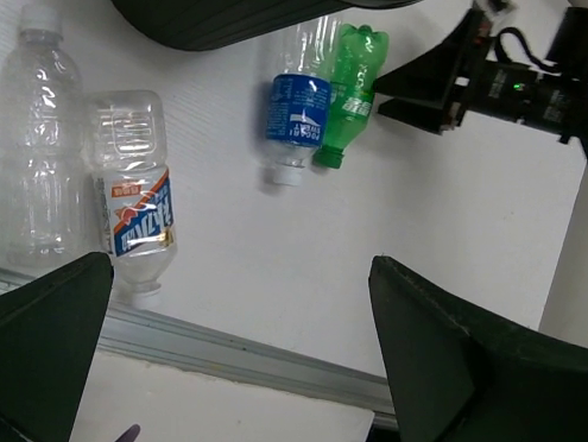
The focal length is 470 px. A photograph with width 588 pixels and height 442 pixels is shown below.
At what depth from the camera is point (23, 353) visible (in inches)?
3.61

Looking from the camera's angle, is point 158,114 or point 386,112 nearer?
point 158,114

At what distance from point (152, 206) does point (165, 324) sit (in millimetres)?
148

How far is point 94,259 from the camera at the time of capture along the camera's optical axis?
134mm

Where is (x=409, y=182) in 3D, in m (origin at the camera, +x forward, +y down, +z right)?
(0.655, -0.053, 0.157)

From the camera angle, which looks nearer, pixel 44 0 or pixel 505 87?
pixel 44 0

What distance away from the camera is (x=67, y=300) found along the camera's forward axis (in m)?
0.113

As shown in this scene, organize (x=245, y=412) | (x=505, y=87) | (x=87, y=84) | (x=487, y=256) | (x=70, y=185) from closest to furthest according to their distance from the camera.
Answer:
(x=70, y=185) → (x=87, y=84) → (x=505, y=87) → (x=245, y=412) → (x=487, y=256)

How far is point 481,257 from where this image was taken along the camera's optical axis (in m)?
0.763

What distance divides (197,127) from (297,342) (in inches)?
11.26

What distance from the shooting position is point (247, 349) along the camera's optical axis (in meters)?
0.539

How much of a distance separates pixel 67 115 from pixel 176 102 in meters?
0.118

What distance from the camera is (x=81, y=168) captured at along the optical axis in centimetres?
38.7

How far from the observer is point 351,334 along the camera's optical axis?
0.625 meters

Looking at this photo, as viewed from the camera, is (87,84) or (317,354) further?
(317,354)

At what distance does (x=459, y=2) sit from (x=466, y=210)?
0.301 meters

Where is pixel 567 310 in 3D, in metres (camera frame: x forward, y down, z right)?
(0.904, 0.166, 0.504)

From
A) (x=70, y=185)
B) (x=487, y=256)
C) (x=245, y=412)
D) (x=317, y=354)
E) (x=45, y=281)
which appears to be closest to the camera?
(x=45, y=281)

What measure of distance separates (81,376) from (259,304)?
0.422 metres

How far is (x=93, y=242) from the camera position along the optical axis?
1.376 feet

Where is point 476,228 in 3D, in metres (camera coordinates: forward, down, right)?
(0.750, 0.012, 0.283)

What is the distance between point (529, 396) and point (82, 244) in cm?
40.4

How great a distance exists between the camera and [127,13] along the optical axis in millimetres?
408
